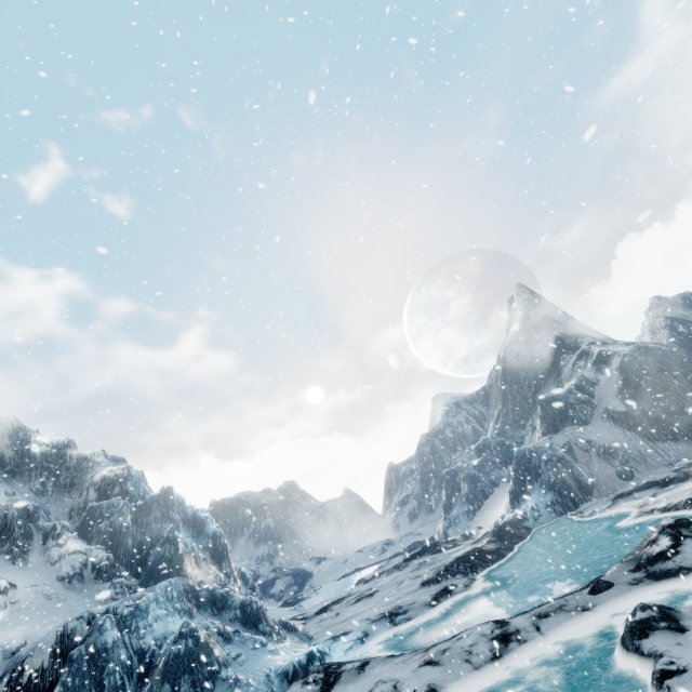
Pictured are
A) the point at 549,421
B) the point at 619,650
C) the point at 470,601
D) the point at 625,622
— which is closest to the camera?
the point at 619,650

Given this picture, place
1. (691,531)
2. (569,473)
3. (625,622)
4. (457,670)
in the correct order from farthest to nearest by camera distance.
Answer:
(569,473)
(691,531)
(457,670)
(625,622)

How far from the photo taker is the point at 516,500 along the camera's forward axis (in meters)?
31.5

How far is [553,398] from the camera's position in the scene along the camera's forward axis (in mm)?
38812

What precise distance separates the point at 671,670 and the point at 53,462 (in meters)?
48.2

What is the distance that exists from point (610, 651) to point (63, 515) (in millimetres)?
40977

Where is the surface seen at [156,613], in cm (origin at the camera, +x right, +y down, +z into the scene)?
(-870, 1227, 1587)

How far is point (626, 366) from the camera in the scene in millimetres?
35250

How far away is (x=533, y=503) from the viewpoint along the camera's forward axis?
29172mm

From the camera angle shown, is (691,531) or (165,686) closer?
(691,531)

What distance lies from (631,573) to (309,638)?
50.7 feet

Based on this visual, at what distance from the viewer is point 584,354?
146 ft

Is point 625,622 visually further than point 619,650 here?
Yes

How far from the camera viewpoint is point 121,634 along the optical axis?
1486 cm

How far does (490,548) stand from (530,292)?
5577 cm

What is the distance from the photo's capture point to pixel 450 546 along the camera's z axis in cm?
3039

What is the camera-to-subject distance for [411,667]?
972cm

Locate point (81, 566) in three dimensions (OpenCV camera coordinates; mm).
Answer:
(-19352, 16107, 25328)

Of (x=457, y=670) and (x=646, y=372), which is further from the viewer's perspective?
(x=646, y=372)

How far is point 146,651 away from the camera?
1426cm

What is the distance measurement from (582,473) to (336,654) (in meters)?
26.2

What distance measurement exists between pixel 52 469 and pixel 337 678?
3938cm

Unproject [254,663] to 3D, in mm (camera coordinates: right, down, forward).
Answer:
(-3742, 12998, 14172)
